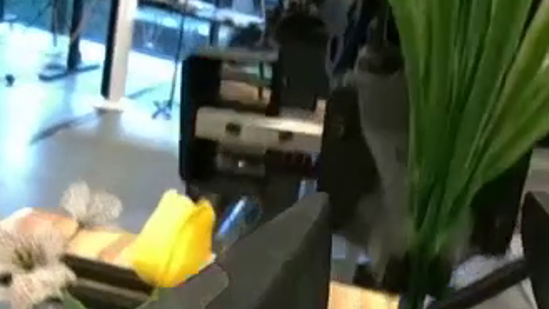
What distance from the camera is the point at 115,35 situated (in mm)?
3838

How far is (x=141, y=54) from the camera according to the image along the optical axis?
14.666 ft

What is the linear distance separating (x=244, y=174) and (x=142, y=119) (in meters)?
3.698

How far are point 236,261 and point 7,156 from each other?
3165 millimetres

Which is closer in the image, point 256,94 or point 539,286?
point 539,286

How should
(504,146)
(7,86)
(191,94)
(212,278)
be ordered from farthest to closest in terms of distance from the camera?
(7,86)
(191,94)
(504,146)
(212,278)

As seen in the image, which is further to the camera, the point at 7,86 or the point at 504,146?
the point at 7,86

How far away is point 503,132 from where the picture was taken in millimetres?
99

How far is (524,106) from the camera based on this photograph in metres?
0.097

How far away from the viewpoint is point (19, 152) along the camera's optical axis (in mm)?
3009

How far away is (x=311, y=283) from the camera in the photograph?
87 mm

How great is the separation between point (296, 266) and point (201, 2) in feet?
14.682

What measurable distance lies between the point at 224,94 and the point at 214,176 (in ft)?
0.106

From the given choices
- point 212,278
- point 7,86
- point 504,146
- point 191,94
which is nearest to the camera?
point 212,278

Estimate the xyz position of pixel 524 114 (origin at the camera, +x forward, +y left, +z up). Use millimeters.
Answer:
(98, -48, 8)

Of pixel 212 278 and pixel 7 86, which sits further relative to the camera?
pixel 7 86

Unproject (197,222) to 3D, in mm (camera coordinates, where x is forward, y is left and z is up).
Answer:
(280, 36, -33)

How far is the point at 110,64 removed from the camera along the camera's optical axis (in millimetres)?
3897

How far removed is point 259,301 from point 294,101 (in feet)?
0.482

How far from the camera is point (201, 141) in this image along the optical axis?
21.1 cm

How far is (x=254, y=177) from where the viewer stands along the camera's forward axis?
21.4 cm

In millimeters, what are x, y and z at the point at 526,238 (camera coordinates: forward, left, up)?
(97, -48, -16)
